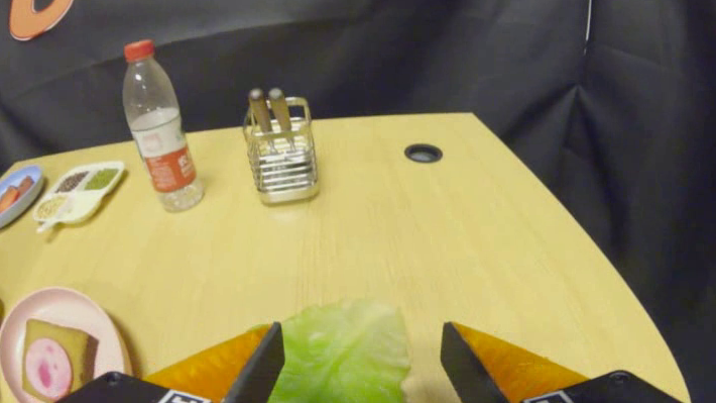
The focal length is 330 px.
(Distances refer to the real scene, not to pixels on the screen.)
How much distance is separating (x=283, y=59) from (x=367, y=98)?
0.728ft

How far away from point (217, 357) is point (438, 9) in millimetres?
778

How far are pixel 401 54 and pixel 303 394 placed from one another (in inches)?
28.69

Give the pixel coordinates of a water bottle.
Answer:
(159, 128)

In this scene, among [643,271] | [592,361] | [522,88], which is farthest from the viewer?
[522,88]

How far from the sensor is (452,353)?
0.13 meters

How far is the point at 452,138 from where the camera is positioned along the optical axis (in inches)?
21.27

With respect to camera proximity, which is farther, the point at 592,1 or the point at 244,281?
the point at 592,1

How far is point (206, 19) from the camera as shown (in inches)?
20.72

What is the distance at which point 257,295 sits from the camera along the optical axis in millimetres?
283

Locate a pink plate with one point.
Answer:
(14, 325)

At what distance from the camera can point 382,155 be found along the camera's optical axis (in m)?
0.49

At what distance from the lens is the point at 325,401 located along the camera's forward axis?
18.5cm

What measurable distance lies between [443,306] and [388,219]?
0.14 m

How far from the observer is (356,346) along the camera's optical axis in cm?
22.9

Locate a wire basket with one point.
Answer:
(282, 161)

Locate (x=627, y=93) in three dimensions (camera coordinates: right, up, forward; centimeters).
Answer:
(61.3, 27.4, 50.3)

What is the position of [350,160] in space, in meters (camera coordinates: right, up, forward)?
(-0.011, 0.070, 0.476)

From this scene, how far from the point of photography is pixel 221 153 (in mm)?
498

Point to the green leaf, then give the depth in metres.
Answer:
[337,381], 0.200 metres

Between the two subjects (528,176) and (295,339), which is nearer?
(295,339)

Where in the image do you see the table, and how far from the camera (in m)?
(426,239), 0.345 m
